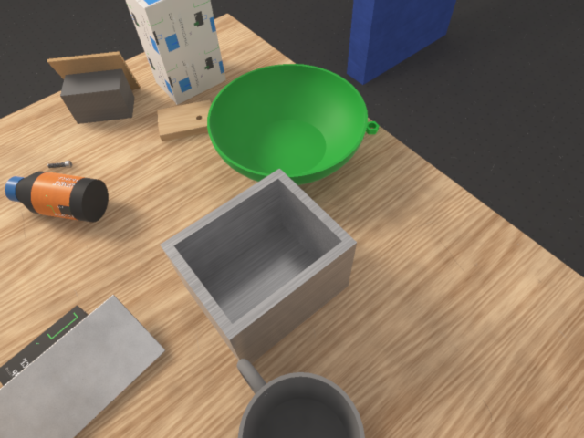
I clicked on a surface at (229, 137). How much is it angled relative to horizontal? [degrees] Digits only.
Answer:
43
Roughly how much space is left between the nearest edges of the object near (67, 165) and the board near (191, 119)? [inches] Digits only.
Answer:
4.6
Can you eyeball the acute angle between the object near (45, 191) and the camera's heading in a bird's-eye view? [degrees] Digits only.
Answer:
76
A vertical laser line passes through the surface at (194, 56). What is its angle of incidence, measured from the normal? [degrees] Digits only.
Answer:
90
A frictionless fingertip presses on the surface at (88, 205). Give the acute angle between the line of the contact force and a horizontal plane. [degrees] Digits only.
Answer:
0
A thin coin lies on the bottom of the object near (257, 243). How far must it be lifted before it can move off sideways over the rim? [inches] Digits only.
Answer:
3.3
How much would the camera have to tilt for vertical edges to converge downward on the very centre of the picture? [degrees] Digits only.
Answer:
33
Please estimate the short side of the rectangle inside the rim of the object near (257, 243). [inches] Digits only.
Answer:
3.6
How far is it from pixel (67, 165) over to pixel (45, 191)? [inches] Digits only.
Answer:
3.3
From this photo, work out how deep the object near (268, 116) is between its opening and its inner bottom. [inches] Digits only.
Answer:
2.1
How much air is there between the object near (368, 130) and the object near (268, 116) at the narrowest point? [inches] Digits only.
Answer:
1.2
